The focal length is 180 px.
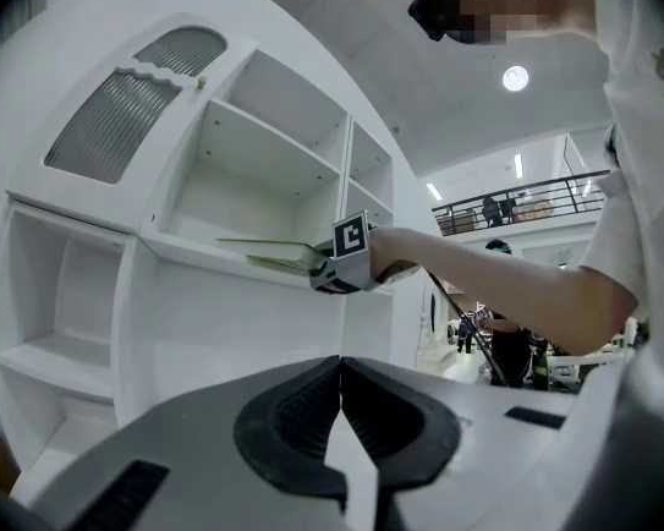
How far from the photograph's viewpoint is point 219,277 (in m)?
0.49

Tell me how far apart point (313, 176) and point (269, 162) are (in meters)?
0.14

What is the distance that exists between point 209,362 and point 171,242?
0.37 metres

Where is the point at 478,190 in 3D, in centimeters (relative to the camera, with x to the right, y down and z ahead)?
(401.1, -208.6, 403.5)

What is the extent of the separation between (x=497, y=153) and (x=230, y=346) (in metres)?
6.23

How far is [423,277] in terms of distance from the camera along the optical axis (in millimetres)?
1372

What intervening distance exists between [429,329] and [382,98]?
16.245 feet

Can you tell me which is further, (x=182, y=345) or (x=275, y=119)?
(x=275, y=119)

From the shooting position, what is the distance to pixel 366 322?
704mm

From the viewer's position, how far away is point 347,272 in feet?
0.72

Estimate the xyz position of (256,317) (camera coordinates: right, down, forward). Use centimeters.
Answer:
(-23.8, 16.2, 54.6)

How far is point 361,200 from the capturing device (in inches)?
24.78

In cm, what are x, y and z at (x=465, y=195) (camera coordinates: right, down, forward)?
(371.2, -198.5, 428.6)

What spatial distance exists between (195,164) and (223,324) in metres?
0.49

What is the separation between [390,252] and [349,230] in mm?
61

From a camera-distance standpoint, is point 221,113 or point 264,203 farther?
point 264,203

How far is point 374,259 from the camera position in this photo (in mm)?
240

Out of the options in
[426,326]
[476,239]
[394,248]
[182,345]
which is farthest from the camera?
[476,239]

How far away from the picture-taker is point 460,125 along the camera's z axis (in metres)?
3.27

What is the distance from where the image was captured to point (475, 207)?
3846 millimetres

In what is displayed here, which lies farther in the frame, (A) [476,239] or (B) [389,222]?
(A) [476,239]

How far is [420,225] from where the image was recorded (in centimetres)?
155.7

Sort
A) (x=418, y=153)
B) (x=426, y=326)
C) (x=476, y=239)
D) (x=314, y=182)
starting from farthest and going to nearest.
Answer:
(x=418, y=153) > (x=476, y=239) > (x=426, y=326) > (x=314, y=182)
